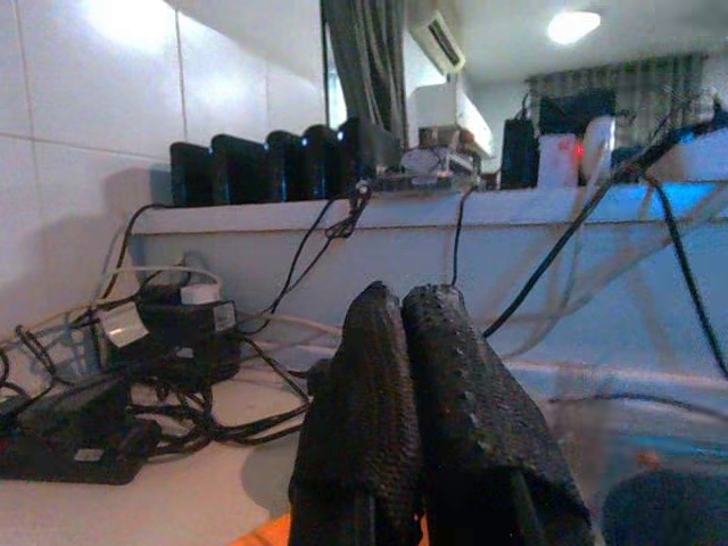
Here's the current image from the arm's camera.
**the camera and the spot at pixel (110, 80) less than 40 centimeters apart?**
No

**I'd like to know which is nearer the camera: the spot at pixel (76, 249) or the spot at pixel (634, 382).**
The spot at pixel (634, 382)

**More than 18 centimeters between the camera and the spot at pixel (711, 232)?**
Yes

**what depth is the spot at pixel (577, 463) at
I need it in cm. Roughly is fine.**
About 40 centimeters

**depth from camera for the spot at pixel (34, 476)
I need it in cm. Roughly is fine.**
About 41 centimeters

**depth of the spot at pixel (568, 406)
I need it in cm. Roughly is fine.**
About 49 centimeters

